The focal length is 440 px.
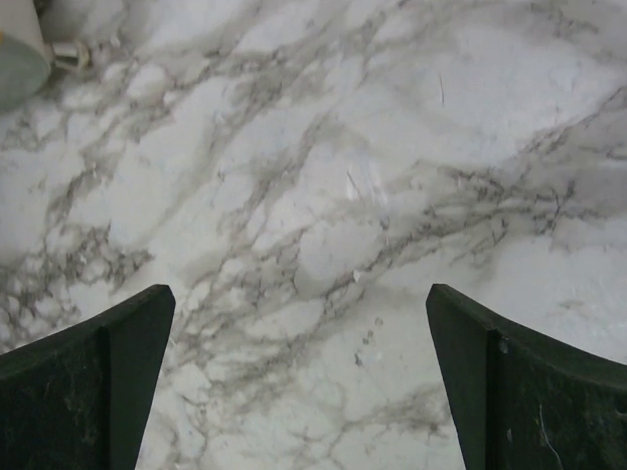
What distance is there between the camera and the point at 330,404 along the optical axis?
0.343 m

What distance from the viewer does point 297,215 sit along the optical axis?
0.327 m

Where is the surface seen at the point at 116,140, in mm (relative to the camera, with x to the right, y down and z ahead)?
(-174, -83, 385)

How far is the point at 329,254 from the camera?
32.2 cm

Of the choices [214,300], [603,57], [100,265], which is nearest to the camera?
[603,57]

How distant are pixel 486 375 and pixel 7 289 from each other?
0.540 m

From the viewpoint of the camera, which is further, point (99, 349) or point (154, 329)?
point (154, 329)

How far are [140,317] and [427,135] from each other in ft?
0.719

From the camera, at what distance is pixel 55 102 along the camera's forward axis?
0.407 meters

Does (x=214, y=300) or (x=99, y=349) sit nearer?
(x=99, y=349)

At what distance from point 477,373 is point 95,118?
39.5 centimetres

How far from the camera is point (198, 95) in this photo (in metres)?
0.344

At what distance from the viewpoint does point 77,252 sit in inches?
16.85

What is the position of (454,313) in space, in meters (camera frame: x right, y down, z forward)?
(0.040, 0.022, 0.122)

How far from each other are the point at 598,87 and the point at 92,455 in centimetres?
28.6

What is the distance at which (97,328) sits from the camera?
0.337ft

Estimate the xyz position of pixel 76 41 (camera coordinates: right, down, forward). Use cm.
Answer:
(-20.0, -16.3, 36.9)

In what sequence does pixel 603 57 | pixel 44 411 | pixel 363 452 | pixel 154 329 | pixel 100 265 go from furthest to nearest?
pixel 100 265 → pixel 363 452 → pixel 603 57 → pixel 154 329 → pixel 44 411

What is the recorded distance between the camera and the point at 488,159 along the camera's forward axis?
0.270 m

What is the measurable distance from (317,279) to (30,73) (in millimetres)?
280

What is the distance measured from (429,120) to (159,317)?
0.212 meters

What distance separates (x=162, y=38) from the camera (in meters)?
0.349
